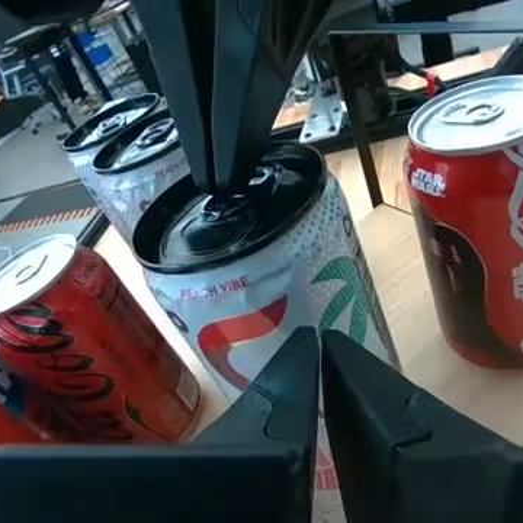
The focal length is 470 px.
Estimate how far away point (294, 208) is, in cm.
11.6
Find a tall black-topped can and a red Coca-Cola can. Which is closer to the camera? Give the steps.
Tall black-topped can: pixel (250, 256), depth ~ 11.2 cm
Red Coca-Cola can: pixel (496, 151), depth ~ 15.6 cm
Compare the depths: 11.2 < 15.6
Closer to the camera: tall black-topped can
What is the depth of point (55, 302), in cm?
19.9
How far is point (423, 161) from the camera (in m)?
0.18
